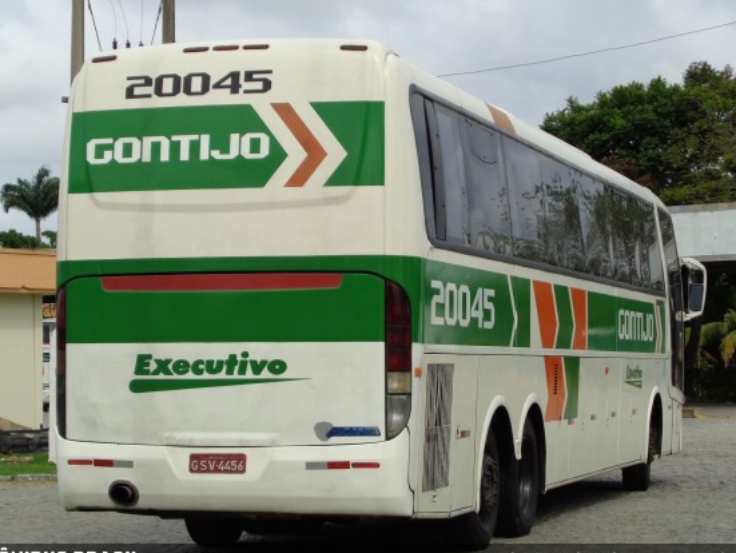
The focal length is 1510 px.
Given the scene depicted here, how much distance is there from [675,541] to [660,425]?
6.69 metres

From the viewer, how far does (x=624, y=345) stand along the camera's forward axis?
16.7 metres

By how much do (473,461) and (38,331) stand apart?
21105mm

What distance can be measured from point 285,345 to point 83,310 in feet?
5.01

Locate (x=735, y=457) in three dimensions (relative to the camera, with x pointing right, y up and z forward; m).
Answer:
(5.61, -2.76, 23.03)

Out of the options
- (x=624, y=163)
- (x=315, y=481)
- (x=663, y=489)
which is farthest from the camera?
(x=624, y=163)

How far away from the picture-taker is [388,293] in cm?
985

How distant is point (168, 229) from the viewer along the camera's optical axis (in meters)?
10.3

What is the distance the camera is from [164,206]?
33.9 feet

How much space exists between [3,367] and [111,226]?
20458 millimetres

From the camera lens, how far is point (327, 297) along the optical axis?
32.7ft

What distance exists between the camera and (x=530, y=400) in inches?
504

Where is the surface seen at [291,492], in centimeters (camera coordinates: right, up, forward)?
(-49, -140, 979)

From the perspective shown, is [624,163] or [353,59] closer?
[353,59]

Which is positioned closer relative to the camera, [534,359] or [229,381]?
[229,381]

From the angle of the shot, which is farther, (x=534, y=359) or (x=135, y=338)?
(x=534, y=359)

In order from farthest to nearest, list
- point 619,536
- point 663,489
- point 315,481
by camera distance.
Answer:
point 663,489
point 619,536
point 315,481

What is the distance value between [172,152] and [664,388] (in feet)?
33.5

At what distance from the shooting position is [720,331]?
51906 millimetres

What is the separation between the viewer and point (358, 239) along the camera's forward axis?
9.91 metres

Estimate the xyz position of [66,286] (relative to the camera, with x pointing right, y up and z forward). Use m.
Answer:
(-2.12, -0.07, 10.57)

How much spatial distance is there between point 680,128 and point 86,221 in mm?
55966

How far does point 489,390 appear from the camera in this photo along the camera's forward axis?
11633 mm
